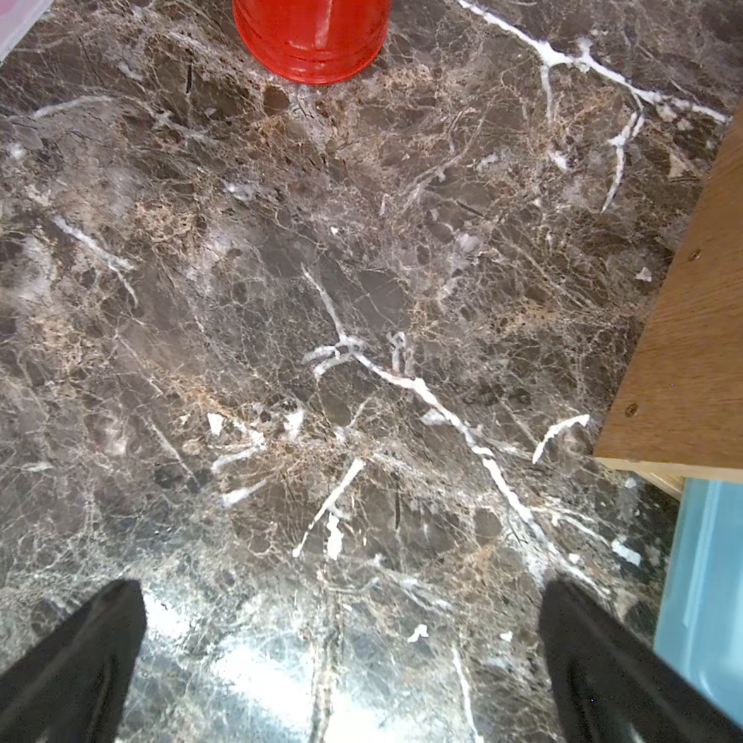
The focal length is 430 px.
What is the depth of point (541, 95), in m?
0.267
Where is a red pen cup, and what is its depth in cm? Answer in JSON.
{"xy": [313, 30], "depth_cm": 21.8}
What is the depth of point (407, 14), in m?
0.265
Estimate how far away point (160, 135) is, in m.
0.237
